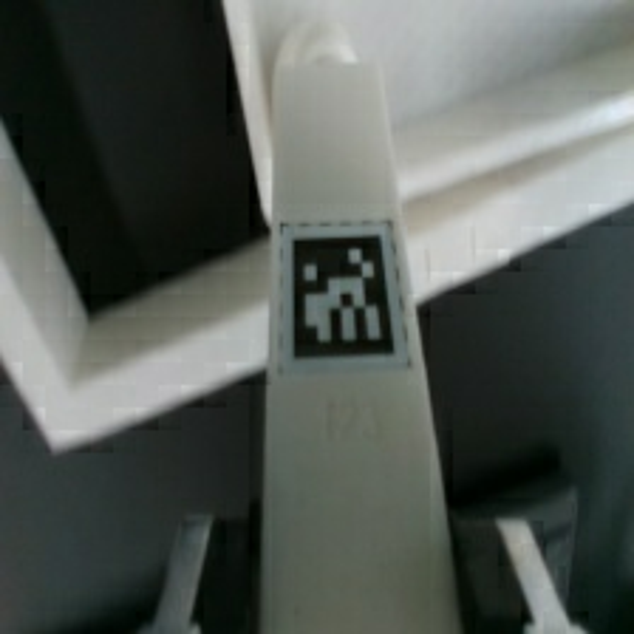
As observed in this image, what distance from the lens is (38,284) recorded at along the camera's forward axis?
20.2 centimetres

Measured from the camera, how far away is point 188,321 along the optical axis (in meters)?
0.211

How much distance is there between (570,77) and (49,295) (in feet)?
0.793

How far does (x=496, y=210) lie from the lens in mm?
191

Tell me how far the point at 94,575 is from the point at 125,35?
22.8 centimetres

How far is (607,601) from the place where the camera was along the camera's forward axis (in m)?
0.385

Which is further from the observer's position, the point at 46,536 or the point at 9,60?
the point at 46,536

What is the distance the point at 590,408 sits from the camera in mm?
291

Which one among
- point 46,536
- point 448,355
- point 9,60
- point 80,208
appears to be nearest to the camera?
point 9,60

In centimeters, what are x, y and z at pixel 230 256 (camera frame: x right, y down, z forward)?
(-4.6, -1.6, 22.5)

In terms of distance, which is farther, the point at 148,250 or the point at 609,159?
the point at 148,250

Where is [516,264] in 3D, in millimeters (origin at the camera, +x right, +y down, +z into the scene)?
(106, -14, 243)

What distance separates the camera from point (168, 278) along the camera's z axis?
0.748ft

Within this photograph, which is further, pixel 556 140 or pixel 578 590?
pixel 578 590

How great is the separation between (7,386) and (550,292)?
0.993 ft

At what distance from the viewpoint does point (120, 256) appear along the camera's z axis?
22.1cm

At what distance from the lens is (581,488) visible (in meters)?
0.322

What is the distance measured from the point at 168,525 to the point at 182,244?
131mm

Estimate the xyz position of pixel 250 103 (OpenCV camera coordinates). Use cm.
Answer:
(-2.7, -4.4, 16.7)

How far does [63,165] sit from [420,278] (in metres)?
0.163

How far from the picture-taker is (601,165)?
188 mm

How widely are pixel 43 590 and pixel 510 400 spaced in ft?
1.073

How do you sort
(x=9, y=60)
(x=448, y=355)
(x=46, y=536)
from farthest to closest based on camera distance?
(x=46, y=536), (x=448, y=355), (x=9, y=60)
